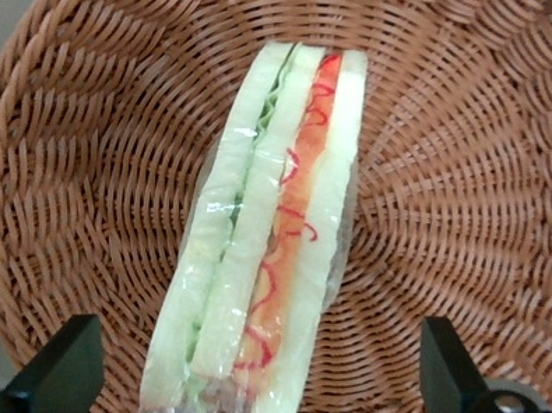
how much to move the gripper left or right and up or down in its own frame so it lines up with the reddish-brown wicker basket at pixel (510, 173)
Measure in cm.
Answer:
Shift 11.1 cm to the right and 2.6 cm up.
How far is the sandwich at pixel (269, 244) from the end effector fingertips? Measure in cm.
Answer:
2.6 cm in a straight line.
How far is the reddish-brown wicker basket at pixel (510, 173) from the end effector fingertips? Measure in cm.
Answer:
15.2 cm in a straight line.
